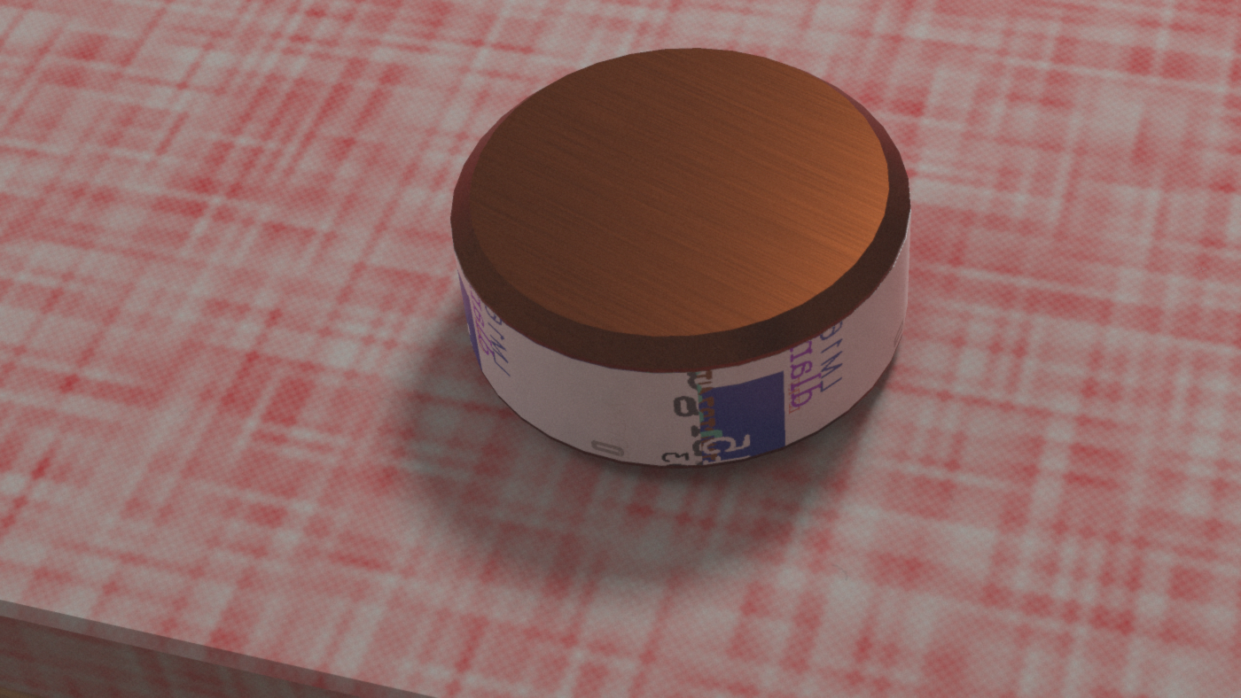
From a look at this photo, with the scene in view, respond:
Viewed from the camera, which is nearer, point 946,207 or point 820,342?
point 820,342

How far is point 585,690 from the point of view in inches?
14.14

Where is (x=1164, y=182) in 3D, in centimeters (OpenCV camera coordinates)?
(11.0, -3.4, 43.2)

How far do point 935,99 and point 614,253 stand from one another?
10.7 centimetres

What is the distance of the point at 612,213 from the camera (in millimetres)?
386

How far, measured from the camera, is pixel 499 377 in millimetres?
394

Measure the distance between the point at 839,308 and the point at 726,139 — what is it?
46 millimetres

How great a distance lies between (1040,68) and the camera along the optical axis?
458 millimetres

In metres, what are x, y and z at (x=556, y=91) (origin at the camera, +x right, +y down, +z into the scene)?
(-0.012, -0.050, 0.411)

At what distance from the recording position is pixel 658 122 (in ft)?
1.320

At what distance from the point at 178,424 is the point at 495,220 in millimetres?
75

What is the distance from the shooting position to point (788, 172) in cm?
39.1

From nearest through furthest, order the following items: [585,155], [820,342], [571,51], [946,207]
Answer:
[820,342] < [585,155] < [946,207] < [571,51]

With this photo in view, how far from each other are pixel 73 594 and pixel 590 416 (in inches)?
3.85

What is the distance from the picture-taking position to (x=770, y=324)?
1.201 ft

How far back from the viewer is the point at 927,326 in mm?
410

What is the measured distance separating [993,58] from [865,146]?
0.265 feet

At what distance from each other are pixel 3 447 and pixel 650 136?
0.448ft

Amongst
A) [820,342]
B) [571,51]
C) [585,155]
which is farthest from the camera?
[571,51]

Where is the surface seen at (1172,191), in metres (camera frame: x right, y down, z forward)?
(0.111, -0.032, 0.430)

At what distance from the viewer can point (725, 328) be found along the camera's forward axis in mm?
365

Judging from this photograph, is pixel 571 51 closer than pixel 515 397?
No
